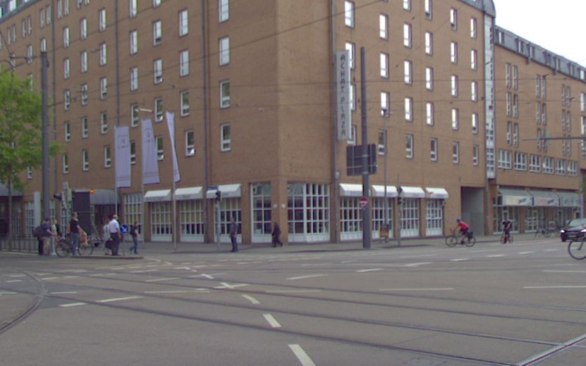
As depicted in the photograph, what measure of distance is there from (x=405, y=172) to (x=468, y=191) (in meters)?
14.3

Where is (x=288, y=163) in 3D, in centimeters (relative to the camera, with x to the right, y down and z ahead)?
(-31, -112, 4263)

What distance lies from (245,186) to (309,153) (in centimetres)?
451

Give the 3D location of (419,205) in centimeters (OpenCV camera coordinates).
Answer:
(978, 169, 5498)

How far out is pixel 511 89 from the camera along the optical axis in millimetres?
69624

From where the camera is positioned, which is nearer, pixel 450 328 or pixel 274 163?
pixel 450 328

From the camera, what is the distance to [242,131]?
146 feet

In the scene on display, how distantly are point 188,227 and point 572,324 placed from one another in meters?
40.4

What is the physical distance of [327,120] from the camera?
46.1m

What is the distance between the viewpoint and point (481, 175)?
6382cm

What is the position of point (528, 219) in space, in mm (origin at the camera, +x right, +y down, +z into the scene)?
(24419, 3720, 74044)

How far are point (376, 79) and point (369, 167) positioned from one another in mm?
10664

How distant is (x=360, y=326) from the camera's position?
981 cm

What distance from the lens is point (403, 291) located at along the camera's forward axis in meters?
14.1

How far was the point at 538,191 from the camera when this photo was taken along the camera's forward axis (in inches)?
2942

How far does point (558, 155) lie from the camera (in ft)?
260

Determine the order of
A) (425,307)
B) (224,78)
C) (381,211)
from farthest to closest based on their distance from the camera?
(381,211) > (224,78) > (425,307)

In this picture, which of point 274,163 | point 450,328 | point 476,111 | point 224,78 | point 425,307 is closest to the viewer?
point 450,328

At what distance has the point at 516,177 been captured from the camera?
69860mm

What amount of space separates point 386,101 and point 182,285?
3757cm

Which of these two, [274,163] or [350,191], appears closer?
[274,163]

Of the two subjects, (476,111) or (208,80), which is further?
(476,111)

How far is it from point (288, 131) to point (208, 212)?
8192mm
